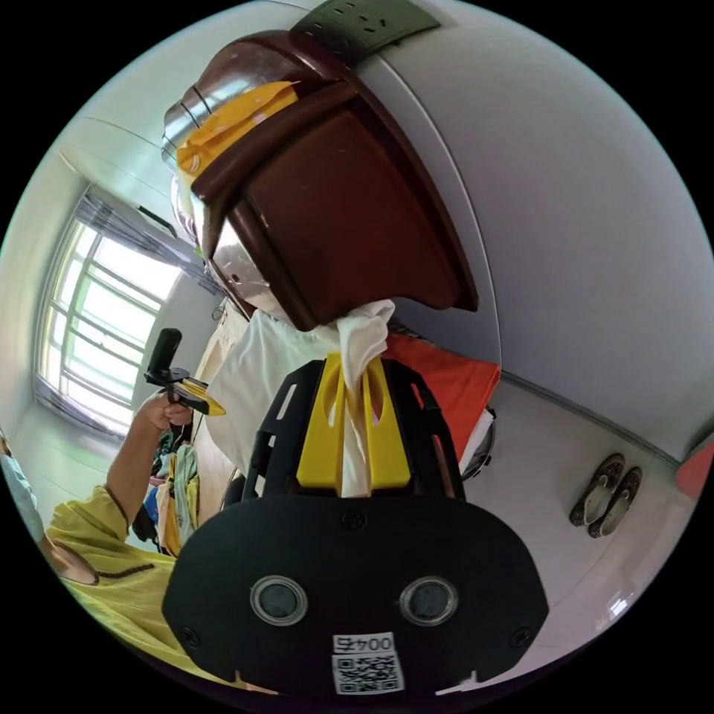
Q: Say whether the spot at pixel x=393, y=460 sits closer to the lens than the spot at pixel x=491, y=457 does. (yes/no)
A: yes
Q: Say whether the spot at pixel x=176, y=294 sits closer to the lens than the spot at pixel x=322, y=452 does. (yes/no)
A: no
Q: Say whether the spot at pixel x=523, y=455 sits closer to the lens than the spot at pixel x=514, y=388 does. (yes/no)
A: yes
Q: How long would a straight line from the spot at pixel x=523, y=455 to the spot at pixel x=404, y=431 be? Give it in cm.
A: 71.5 centimetres
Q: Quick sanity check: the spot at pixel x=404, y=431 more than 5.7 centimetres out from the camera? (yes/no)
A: yes
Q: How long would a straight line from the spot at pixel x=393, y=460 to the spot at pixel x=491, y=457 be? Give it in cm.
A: 71.1 centimetres
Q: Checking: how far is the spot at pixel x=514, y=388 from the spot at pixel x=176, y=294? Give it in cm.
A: 285.1 centimetres
